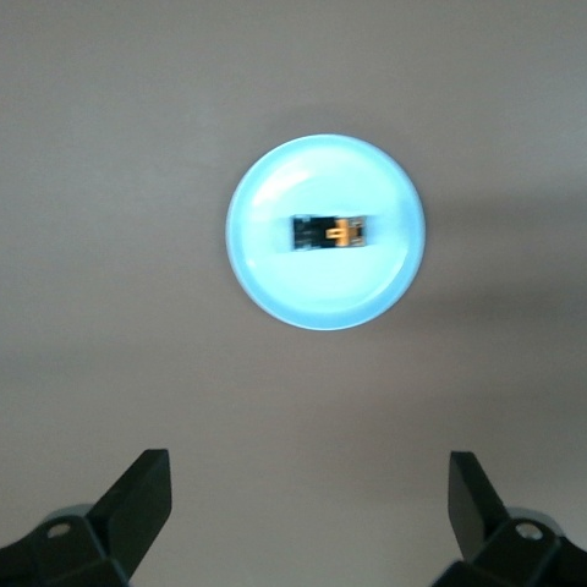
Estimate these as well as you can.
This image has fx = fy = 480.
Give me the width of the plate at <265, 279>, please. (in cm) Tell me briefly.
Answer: I'd put it at 19.1 cm.
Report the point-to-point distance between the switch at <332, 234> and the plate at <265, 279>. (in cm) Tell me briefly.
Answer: It's about 8.7 cm.
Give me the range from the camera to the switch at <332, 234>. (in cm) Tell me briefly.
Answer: The switch at <332, 234> sits about 43.4 cm away.
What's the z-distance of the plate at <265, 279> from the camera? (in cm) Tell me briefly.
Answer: Roughly 47.4 cm.
